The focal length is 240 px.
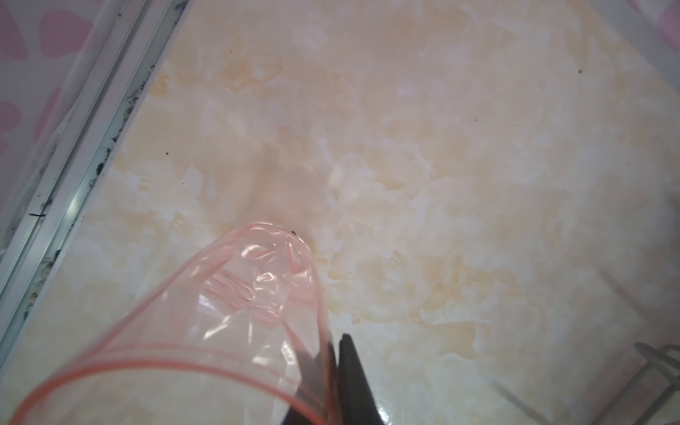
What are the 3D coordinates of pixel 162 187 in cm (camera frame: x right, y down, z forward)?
(-10.3, -1.4, 14.6)

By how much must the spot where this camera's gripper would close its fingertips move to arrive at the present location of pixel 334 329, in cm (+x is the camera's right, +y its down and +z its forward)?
(0.3, 2.5, 7.1)

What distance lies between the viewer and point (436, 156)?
0.150 m

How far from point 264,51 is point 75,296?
0.618 feet

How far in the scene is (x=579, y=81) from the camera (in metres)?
0.147

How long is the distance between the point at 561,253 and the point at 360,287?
141 mm

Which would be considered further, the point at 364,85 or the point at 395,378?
the point at 395,378

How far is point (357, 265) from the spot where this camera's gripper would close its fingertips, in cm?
7.0

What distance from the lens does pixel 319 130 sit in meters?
0.145

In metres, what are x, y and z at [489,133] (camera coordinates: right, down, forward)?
(0.100, -0.047, 0.149)

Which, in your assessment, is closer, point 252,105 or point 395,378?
point 252,105

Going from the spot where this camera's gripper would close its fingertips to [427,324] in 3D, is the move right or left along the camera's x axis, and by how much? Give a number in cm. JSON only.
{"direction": "right", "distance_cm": 6.9}

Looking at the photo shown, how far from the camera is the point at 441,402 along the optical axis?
179 mm

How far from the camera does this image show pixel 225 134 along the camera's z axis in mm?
143

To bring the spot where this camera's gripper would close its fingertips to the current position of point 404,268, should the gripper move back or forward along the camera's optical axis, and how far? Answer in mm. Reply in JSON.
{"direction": "forward", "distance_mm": 67}

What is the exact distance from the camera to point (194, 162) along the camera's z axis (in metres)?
0.144

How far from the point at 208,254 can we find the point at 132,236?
4.8 centimetres

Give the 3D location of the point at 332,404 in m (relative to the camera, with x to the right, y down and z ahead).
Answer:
(0.001, 0.057, 0.075)

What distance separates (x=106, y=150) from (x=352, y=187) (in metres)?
0.149

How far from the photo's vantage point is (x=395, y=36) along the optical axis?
0.139 meters

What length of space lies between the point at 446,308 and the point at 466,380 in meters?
0.059

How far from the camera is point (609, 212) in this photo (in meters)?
0.161

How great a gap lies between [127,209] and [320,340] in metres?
0.147

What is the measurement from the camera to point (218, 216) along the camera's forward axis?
15.0cm

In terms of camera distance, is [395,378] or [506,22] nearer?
[506,22]
